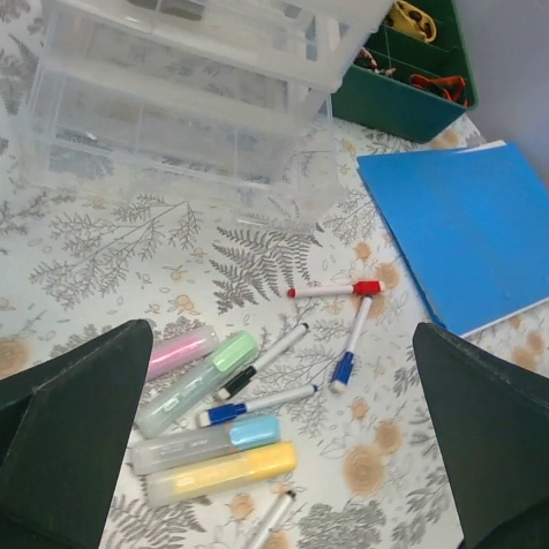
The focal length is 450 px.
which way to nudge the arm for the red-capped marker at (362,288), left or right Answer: Right.
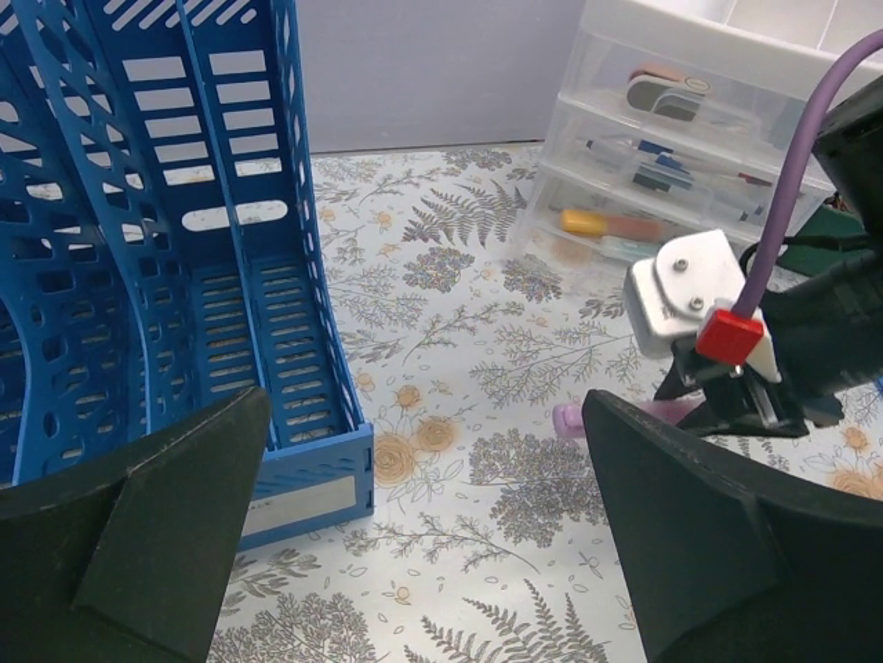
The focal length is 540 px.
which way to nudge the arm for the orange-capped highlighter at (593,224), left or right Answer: Right.
